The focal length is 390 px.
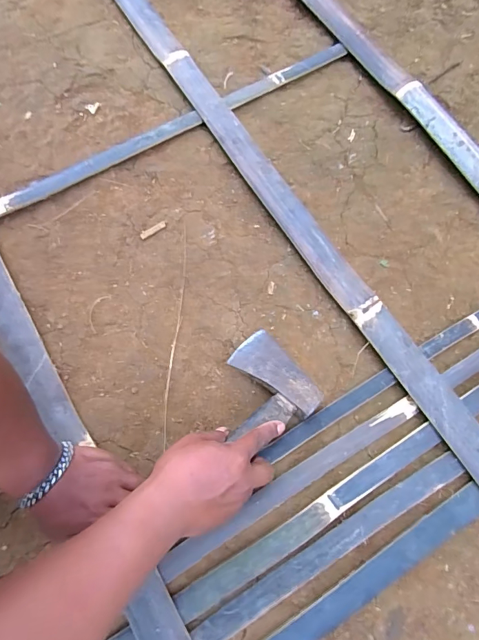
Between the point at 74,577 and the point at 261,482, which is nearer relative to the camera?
the point at 74,577

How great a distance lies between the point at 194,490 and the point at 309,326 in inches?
10.68

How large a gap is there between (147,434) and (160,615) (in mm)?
194

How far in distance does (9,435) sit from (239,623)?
0.307m

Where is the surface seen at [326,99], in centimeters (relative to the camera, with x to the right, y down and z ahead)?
(14.9, -37.0, 66.9)

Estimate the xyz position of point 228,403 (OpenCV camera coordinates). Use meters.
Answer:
(-0.013, 0.111, 0.517)

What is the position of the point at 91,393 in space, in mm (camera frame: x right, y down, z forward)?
(-192, 98, 519)

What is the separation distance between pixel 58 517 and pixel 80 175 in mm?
477

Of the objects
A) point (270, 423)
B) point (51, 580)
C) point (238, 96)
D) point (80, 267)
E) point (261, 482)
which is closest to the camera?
point (51, 580)

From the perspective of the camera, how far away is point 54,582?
0.272 metres

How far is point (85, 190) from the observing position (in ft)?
2.041

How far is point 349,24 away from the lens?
696 mm

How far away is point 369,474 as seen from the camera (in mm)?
456

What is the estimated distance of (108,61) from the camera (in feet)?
2.318

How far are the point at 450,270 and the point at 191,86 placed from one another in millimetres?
503

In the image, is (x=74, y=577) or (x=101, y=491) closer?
(x=74, y=577)

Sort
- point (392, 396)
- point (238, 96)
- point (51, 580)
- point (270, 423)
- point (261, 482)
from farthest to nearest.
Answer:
1. point (238, 96)
2. point (392, 396)
3. point (270, 423)
4. point (261, 482)
5. point (51, 580)

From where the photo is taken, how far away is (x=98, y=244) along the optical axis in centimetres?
60.4

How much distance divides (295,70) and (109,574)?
2.440 ft

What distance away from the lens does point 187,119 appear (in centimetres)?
64.8

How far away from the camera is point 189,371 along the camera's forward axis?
1.757 ft

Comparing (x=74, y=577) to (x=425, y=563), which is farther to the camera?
(x=425, y=563)

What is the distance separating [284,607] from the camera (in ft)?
1.393
